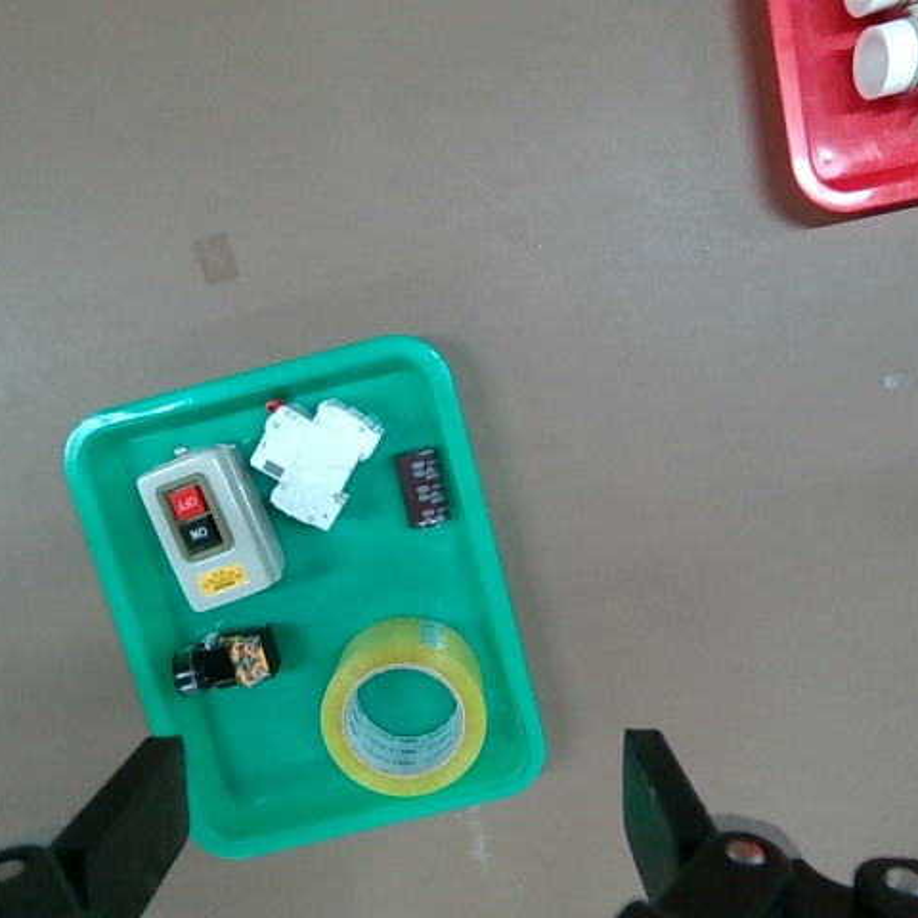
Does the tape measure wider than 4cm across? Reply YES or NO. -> YES
